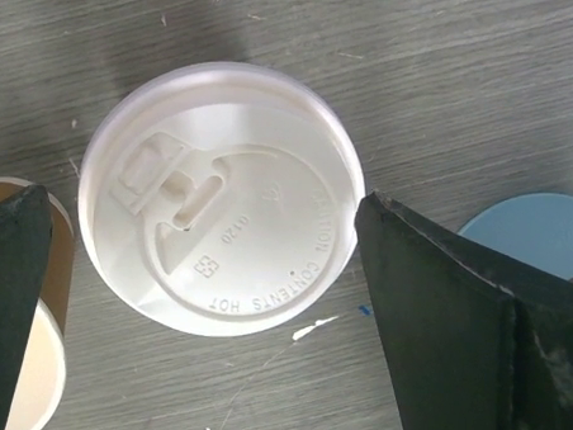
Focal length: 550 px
**What distance is the white lid at pixel (222, 189) from the robot's fingertips?**
About 1.2cm.

**How far would my fingertips travel in a straight line to get to the cup at pixel (43, 373)?**
About 8.9cm.

